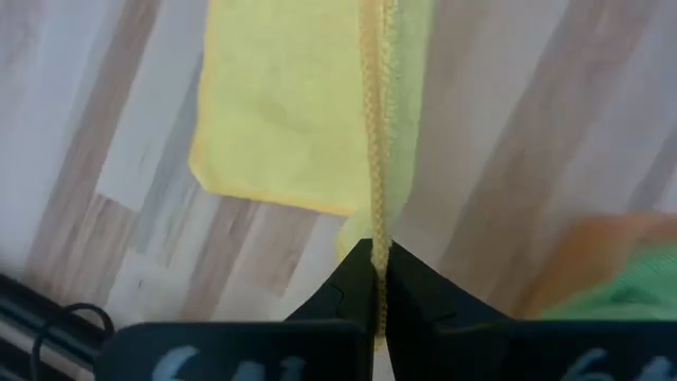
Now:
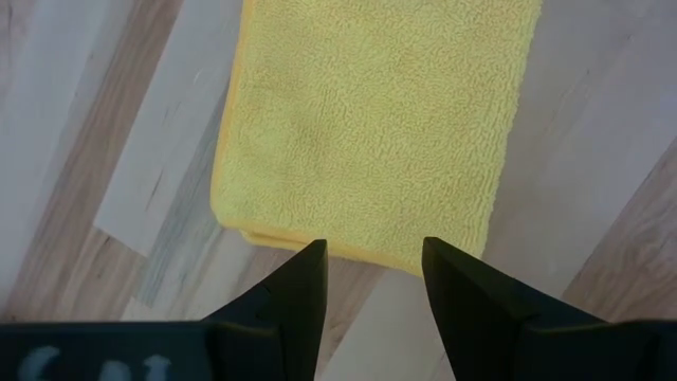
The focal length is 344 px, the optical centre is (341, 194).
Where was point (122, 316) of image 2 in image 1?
[121, 264]
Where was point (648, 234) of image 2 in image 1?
[521, 156]
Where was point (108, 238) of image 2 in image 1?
[107, 200]
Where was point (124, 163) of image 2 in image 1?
[118, 136]
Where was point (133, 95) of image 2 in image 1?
[124, 82]
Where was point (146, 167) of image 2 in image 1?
[136, 138]
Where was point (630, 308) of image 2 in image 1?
[515, 216]
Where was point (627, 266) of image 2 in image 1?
[509, 182]
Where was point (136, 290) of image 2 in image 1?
[132, 240]
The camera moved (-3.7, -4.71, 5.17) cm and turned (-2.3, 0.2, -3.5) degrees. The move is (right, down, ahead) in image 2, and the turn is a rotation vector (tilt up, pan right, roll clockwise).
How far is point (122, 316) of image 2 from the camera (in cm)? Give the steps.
Same point in image 1: (121, 264)
Lens distortion: small
With the camera's turn undone = (121, 264) rotated by (2.3, -0.2, 3.5) degrees = (117, 236)
Parallax in y = 236 - 316 = -80 px
Pixels from centre = 236 - 194 = 42 px
Depth = (focal length × move down - pixels from centre × move ahead) / parallax = (344 × (-4.71) - 42 × 5.17) / (-80) = (-1620.24 - 217.14) / (-80) = -1837.38 / (-80) = 23.0 cm
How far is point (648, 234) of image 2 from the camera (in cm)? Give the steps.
Same point in image 1: (521, 156)
Lens distortion: small
With the camera's turn undone = (521, 156) rotated by (2.3, -0.2, 3.5) degrees = (523, 153)
Parallax in x = 523 - 648 = -125 px
Pixels from centre = 523 - 341 = 182 px
Depth = (focal length × move right - pixels from centre × move ahead) / parallax = (344 × (-3.7) - 182 × 5.17) / (-125) = (-1272.8 - 940.94) / (-125) = -2213.74 / (-125) = 17.7 cm
